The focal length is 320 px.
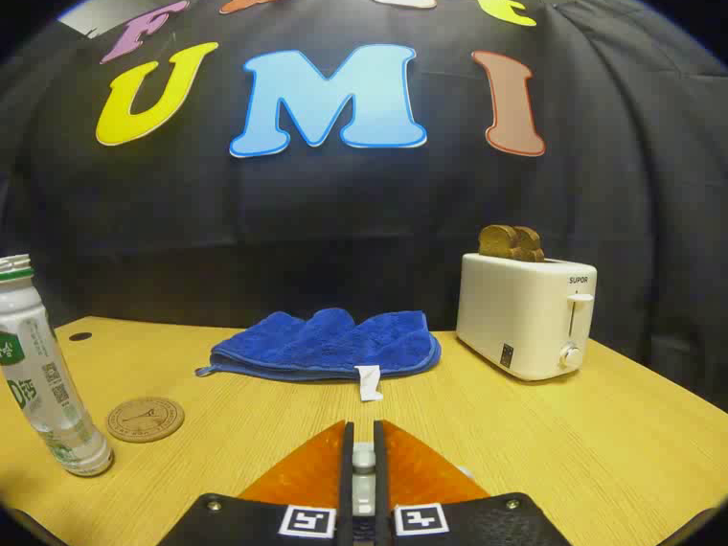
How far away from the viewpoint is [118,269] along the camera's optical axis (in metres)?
0.539

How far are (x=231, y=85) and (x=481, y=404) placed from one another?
793 millimetres

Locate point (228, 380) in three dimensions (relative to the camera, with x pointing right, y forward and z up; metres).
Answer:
(-0.175, 0.347, -0.156)

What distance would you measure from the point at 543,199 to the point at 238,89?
719mm

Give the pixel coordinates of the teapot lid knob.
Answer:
(362, 460)

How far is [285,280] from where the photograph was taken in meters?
0.564

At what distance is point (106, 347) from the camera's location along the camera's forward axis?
16.12 inches

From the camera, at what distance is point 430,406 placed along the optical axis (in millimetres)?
297

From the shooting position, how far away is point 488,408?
0.281 m

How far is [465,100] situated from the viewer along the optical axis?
1.823ft

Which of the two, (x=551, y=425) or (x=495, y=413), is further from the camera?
(x=495, y=413)

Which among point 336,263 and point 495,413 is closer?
point 495,413

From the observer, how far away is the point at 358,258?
0.567m

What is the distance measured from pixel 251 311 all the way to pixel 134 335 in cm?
26.6

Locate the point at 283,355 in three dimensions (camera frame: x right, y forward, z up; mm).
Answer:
(-103, 369, -119)

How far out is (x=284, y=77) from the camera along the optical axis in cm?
52.3

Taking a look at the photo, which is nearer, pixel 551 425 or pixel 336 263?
pixel 551 425

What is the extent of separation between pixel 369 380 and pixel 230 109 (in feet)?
2.076
